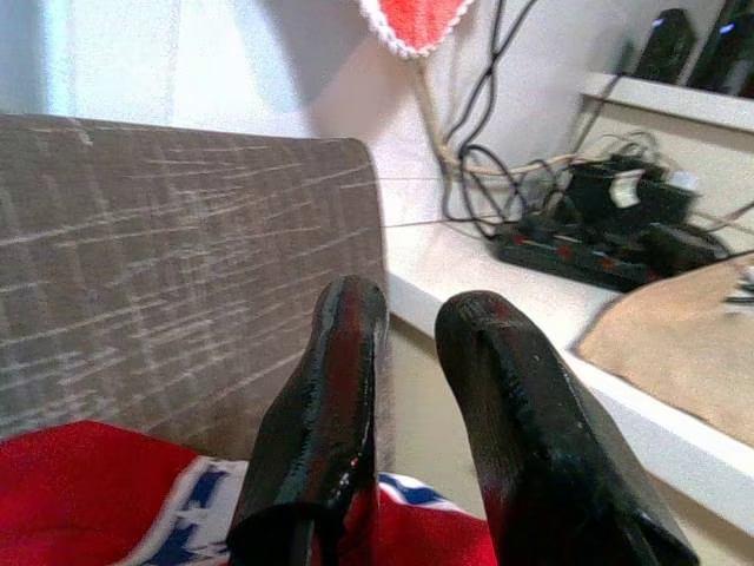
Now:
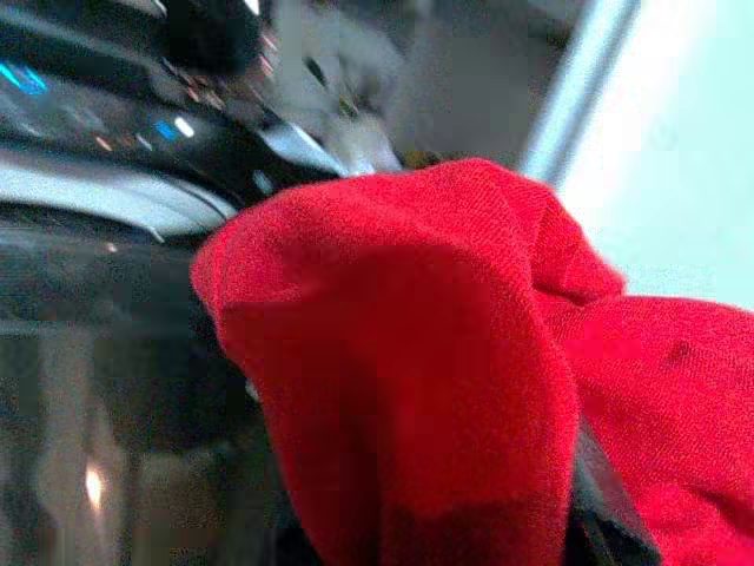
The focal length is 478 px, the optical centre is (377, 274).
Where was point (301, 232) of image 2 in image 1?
out of view
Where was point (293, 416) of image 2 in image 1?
moved
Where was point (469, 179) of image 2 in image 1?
moved
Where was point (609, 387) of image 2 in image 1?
out of view
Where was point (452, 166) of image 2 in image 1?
moved
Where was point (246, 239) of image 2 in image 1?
out of view
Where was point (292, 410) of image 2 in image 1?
moved
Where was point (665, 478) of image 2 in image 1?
out of view
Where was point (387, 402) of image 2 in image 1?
out of view
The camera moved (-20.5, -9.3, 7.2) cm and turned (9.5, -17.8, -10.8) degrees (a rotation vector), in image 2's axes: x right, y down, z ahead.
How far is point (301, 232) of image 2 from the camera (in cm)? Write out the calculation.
Match in image 1: out of view, so can't triangulate
Estimated depth: about 6.6 cm
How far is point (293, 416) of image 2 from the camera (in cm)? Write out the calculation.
Match in image 1: it moved, so can't triangulate
Estimated depth: about 6.3 cm
